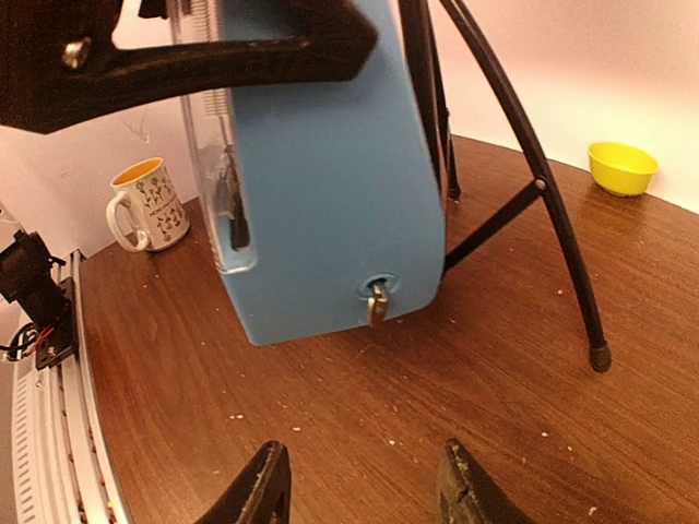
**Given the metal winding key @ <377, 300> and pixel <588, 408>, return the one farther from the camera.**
pixel <588, 408>

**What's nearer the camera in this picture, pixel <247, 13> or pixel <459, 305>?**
pixel <247, 13>

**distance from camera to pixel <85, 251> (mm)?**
approximately 582 millimetres

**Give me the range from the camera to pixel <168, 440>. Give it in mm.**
approximately 257 millimetres

